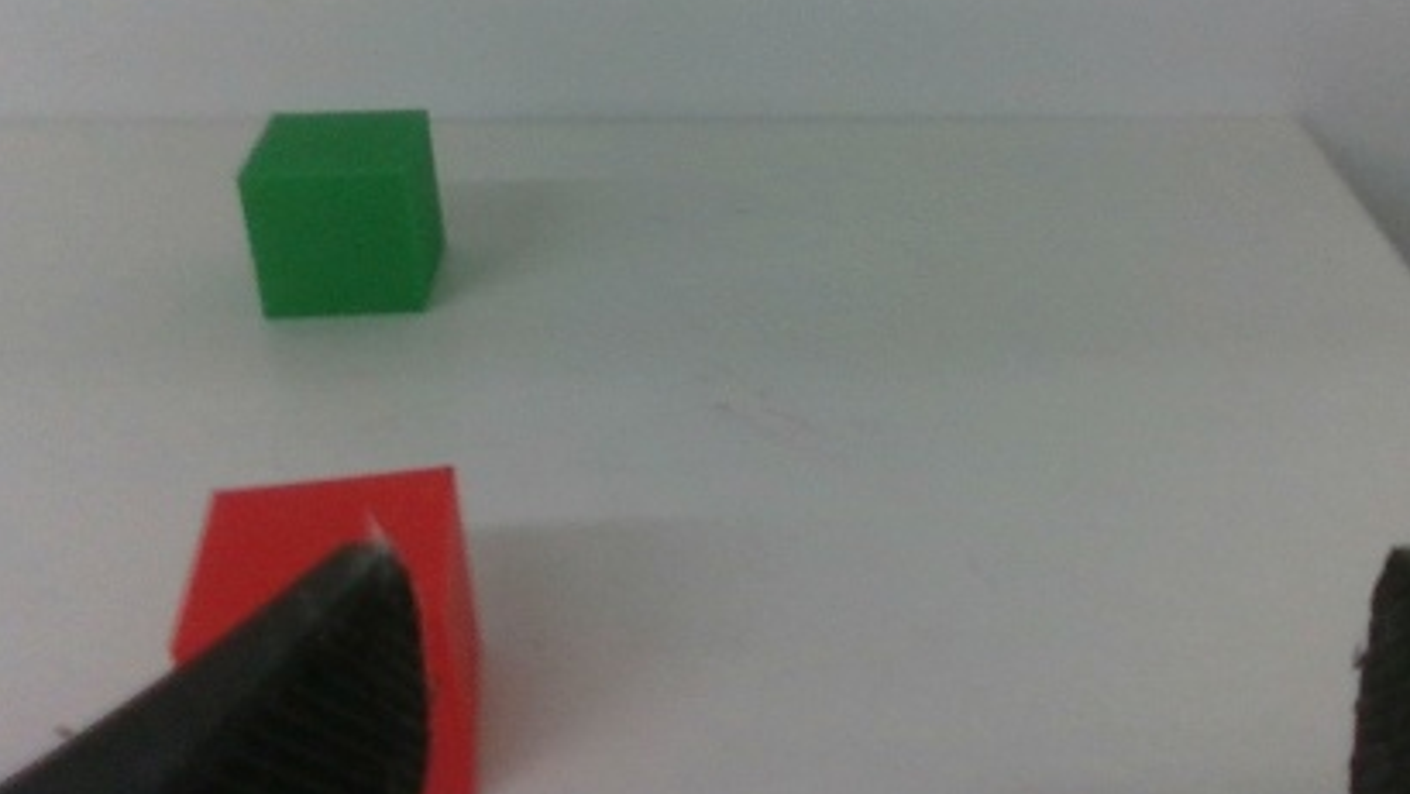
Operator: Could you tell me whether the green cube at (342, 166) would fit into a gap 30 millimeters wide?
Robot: No.
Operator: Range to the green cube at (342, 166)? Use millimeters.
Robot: 494 millimeters.
